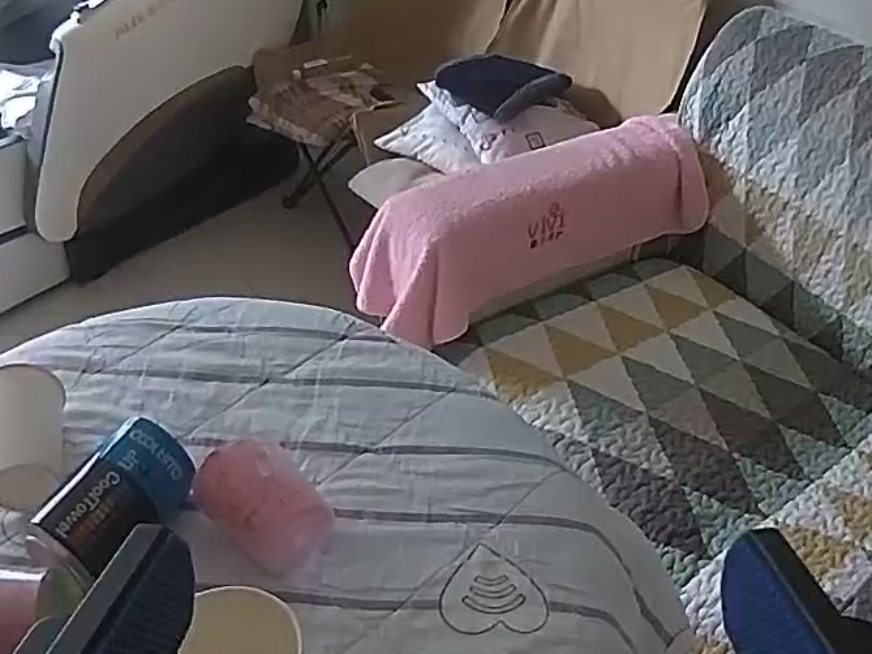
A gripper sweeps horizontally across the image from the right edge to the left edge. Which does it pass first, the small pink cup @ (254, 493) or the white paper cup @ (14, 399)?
the small pink cup
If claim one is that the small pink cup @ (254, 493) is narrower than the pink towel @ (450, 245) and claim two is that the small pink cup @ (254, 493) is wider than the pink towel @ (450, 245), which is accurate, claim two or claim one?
claim one
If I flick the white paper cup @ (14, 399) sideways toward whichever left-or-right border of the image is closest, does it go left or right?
left
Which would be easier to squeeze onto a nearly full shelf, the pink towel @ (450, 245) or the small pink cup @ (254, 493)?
the small pink cup
